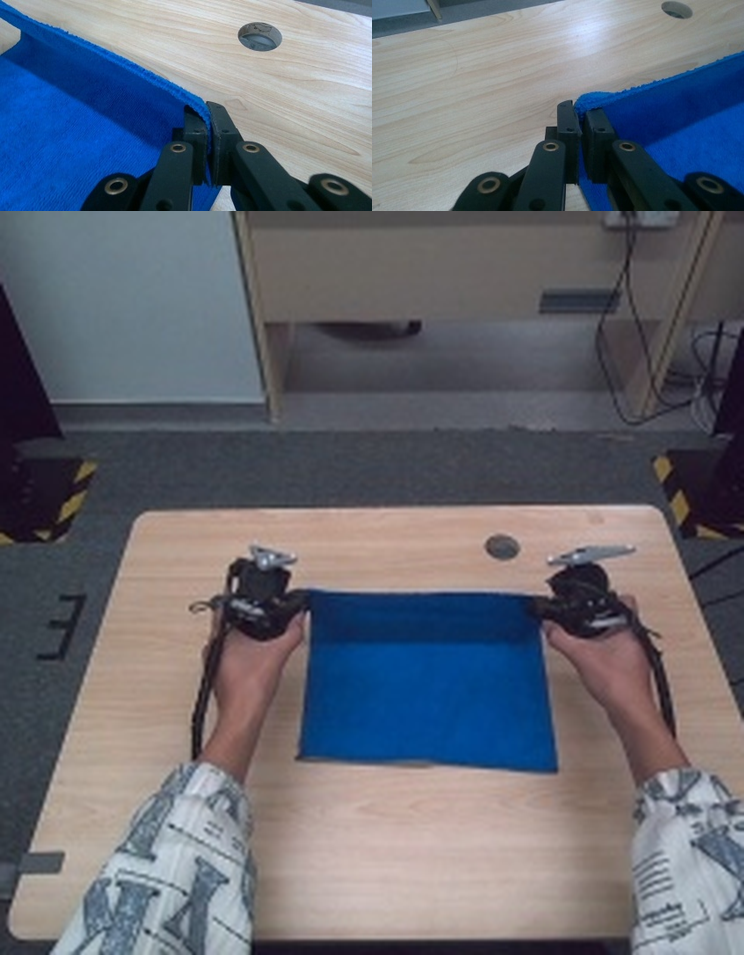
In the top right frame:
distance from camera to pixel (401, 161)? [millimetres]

160 millimetres.

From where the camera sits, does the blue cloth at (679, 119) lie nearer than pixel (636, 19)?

Yes.

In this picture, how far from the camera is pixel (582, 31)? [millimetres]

264 millimetres.

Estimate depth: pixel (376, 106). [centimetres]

18.7 centimetres.

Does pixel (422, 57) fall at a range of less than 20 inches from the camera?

Yes.

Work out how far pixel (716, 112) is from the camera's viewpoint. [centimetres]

19.9 centimetres.

